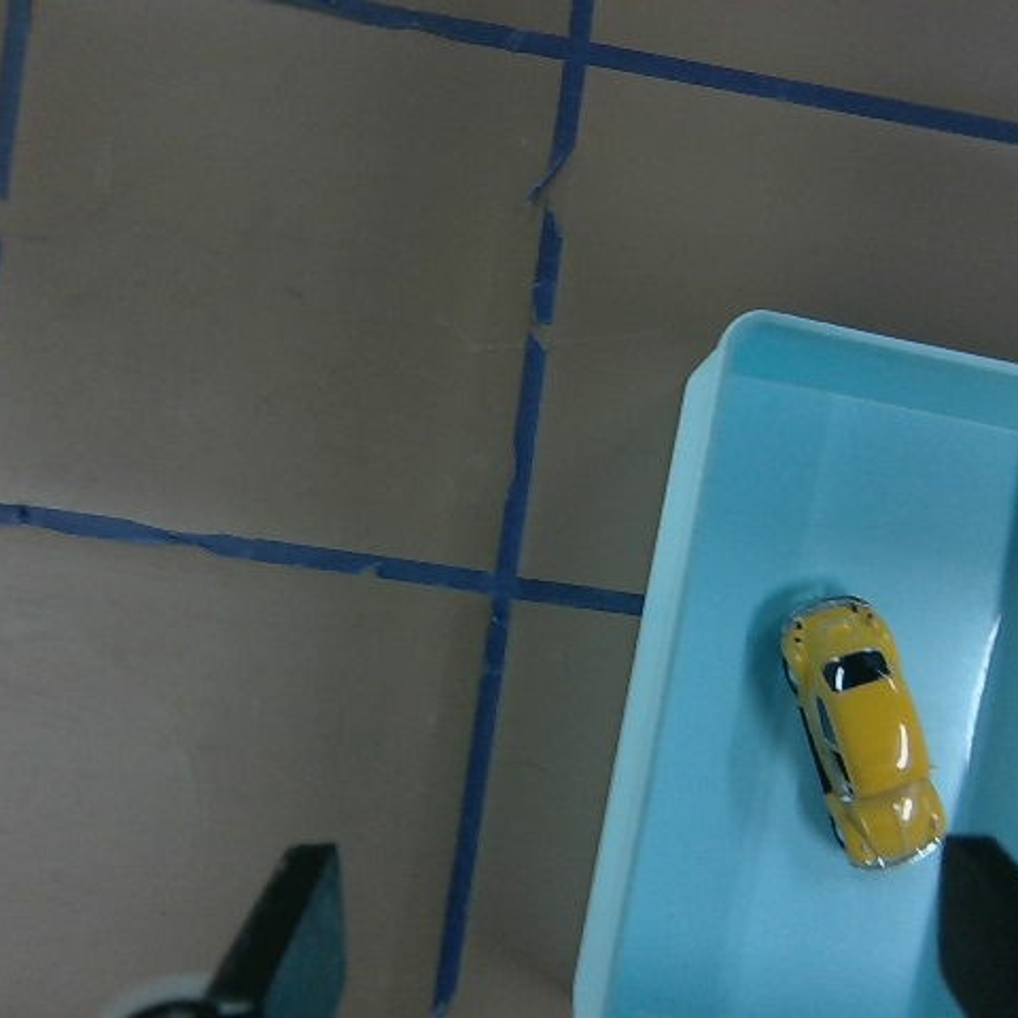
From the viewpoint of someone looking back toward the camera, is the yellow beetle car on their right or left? left
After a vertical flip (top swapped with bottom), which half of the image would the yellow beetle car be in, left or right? right
